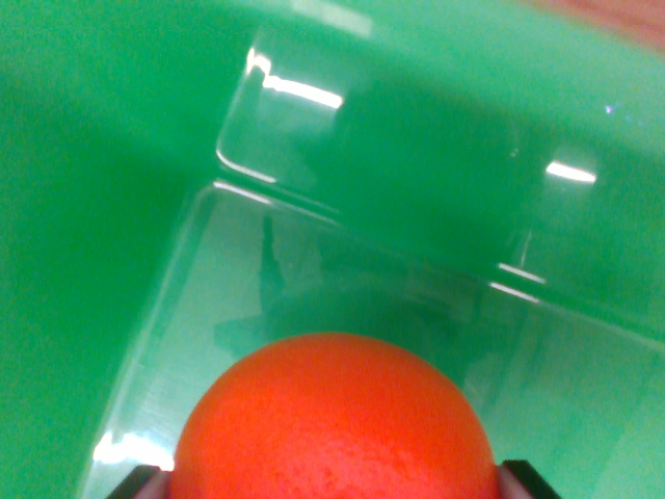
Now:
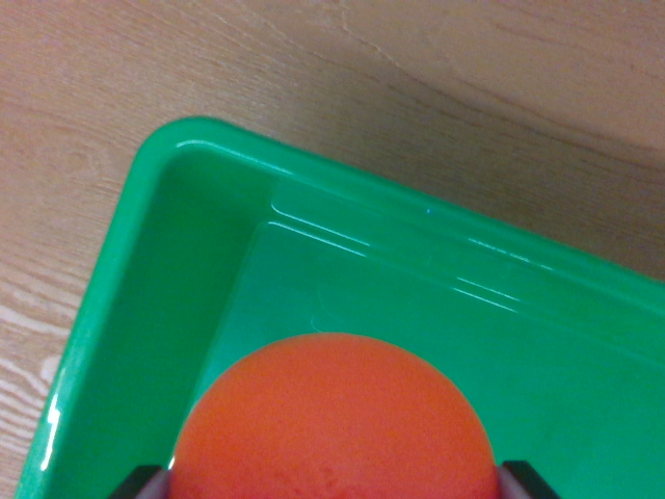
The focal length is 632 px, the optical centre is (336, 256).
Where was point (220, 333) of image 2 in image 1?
[127, 382]
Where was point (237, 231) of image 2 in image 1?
[147, 196]
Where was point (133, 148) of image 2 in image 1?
out of view
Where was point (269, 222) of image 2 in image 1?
[215, 185]
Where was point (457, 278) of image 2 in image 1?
[555, 285]
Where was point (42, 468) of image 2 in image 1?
out of view
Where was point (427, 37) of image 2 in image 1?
out of view
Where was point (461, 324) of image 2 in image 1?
[560, 370]
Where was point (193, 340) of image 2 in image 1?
[62, 403]
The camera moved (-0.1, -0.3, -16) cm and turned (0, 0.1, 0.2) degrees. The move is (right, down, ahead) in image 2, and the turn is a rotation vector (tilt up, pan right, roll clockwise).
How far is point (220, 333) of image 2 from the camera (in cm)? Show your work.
Match in image 1: (127, 382)
Lens distortion: small
With the camera's turn undone = (127, 382) rotated by (0, -0.1, -0.2) degrees = (126, 383)
Shift in x = 126 - 220 = -94 px
Pixels from centre = 126 - 336 = -210 px
Depth = (focal length * move right - pixels from centre * move ahead) / shift = (632 * (-0.1) - (-210) * (-16)) / (-94) = (-63.2 - 3360) / (-94) = -3423.2 / (-94) = 36.4 cm
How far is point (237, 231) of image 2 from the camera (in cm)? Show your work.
Match in image 1: (147, 196)
Lens distortion: small
With the camera's turn undone = (147, 196) rotated by (0, -0.1, -0.2) degrees = (146, 197)
Shift in x = 146 - 237 = -91 px
Pixels from centre = 146 - 336 = -190 px
Depth = (focal length * move right - pixels from centre * move ahead) / shift = (632 * (-0.1) - (-190) * (-16)) / (-91) = (-63.2 - 3040) / (-91) = -3103.2 / (-91) = 34.1 cm
